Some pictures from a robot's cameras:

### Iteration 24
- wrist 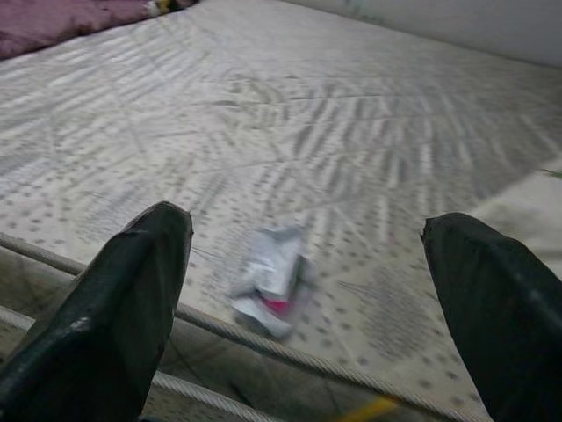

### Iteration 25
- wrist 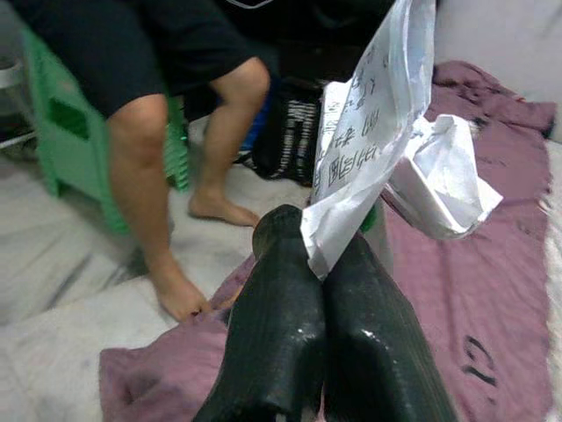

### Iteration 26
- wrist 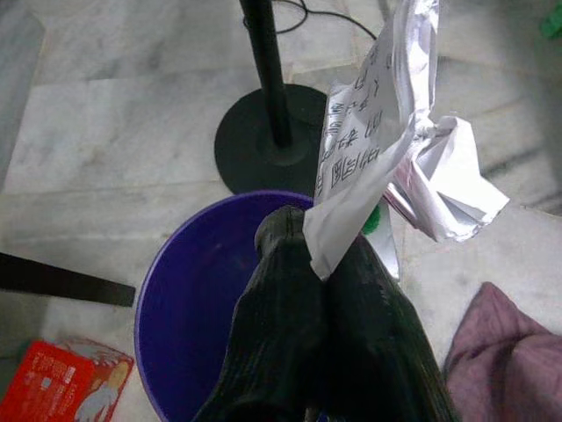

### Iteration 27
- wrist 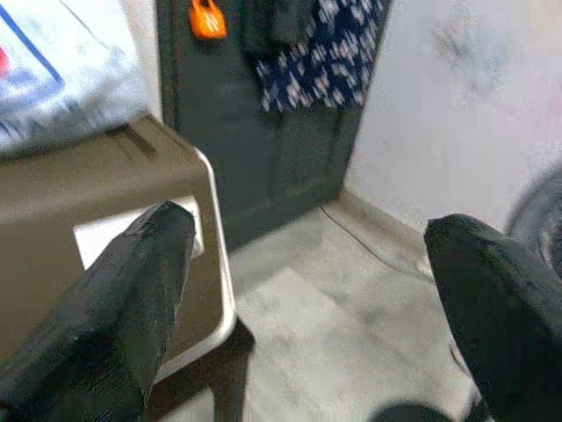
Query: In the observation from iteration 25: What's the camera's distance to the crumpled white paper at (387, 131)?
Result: 6.7 centimeters.
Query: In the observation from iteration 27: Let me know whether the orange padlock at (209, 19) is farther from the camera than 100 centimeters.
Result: No.
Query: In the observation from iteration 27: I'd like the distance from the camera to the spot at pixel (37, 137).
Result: 30.5 centimeters.
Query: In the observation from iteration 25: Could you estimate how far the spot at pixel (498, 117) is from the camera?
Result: 107.2 centimeters.
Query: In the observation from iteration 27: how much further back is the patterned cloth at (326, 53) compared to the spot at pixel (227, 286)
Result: 60.7 centimeters.
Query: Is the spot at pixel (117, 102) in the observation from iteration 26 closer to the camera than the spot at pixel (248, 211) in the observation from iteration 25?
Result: Yes.
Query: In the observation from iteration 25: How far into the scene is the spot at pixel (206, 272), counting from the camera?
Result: 99.4 centimeters.
